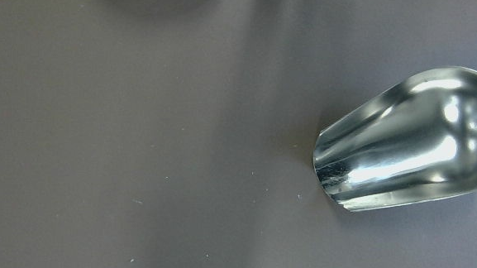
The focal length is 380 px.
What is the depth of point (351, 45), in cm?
33.3
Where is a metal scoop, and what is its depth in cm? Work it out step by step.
Position in the image: (432, 139)
Edges: (405, 80), (425, 200)
Size in pixels = √((425 - 405)² + (200 - 80)²) = 122 px
Physical size ≈ 9.5 cm
Depth = focal length · physical size / size in pixels = 380 · 9.5 / 122 = 29.6 cm
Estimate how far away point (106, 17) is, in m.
0.347
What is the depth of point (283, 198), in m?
0.324
